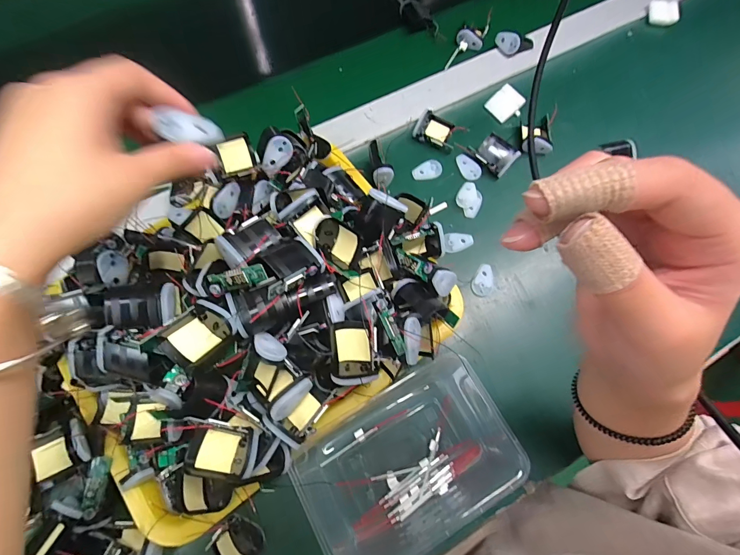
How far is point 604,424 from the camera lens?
9.44 inches

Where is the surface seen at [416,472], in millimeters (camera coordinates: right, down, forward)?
(41, 172, 320)

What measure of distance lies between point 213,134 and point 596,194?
0.694ft

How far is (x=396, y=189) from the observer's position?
438mm

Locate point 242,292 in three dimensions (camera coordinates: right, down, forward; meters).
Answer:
(-0.095, 0.011, 0.270)

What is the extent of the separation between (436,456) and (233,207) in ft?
0.958

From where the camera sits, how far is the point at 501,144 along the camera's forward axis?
16.34 inches

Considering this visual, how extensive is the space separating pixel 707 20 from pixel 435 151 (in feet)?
2.274

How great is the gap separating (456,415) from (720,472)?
18.1 cm

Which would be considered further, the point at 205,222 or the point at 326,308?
the point at 205,222

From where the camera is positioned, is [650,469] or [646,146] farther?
[646,146]

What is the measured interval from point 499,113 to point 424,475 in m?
0.416

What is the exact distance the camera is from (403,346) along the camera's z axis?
0.275 metres

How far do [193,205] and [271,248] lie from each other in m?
0.144

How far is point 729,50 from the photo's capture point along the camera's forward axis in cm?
66.2

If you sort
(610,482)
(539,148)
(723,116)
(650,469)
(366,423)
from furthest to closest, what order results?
1. (723,116)
2. (539,148)
3. (366,423)
4. (610,482)
5. (650,469)

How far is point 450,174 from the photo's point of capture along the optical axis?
0.433 metres

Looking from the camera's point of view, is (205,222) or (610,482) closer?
(610,482)

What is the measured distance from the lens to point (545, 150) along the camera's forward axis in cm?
43.7

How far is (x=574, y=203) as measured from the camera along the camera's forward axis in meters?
0.114

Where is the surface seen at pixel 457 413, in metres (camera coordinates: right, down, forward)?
(0.083, 0.129, 0.346)

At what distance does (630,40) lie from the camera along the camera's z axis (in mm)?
523

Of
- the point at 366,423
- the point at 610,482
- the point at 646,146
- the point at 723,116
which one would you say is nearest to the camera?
the point at 610,482
